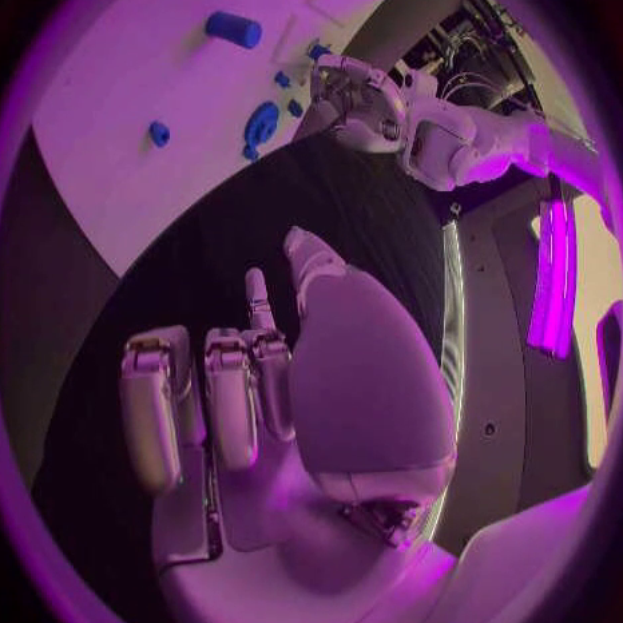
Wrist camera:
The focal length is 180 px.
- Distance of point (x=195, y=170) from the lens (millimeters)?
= 166
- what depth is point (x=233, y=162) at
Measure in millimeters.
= 230
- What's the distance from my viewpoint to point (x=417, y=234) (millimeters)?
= 1457
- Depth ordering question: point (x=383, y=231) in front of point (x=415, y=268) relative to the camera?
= yes
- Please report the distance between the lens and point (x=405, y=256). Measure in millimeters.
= 1229
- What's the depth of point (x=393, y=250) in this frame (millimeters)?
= 1133
